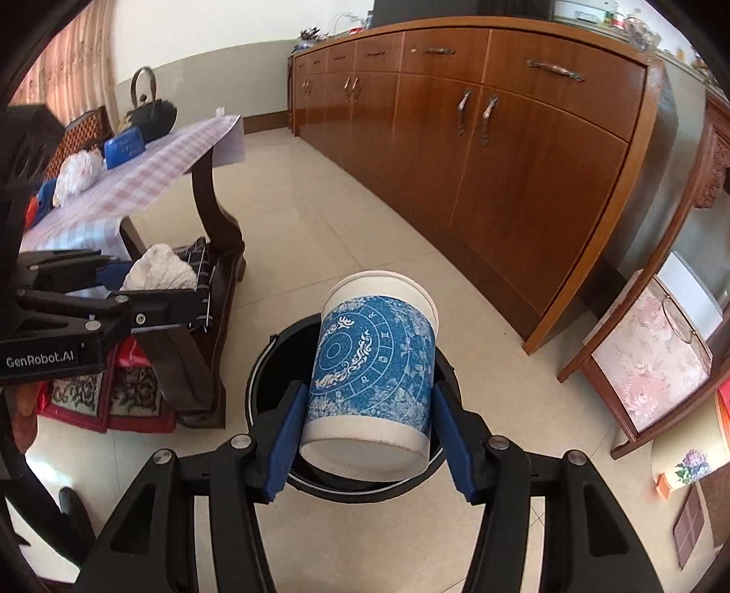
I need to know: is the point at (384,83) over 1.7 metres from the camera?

no

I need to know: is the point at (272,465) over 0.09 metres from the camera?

no

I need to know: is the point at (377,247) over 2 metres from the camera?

no

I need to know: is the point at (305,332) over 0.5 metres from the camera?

no

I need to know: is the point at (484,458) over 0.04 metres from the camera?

yes

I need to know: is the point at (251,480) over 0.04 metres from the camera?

yes

